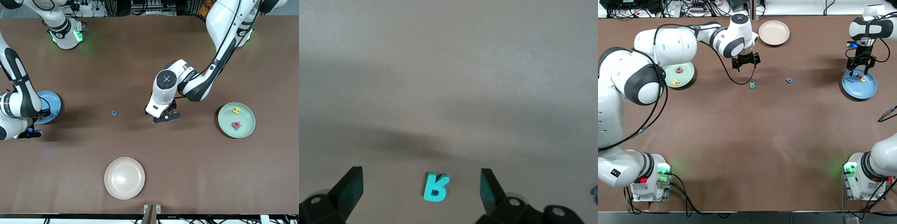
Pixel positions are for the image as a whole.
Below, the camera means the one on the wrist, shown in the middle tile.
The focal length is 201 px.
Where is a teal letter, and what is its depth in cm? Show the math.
Pixel: (436, 187)
Endpoints: (434, 201), (438, 176)
Size in the image = √((438 − 434)² + (201 − 176)²) = 25 px
Physical size ≈ 2.9 cm
Distance from the camera = focal length × physical size ÷ size in the image = 201 × 2.9 ÷ 25 = 23.3 cm
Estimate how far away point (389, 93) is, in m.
0.220
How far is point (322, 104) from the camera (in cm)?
21.8
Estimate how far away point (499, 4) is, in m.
0.209
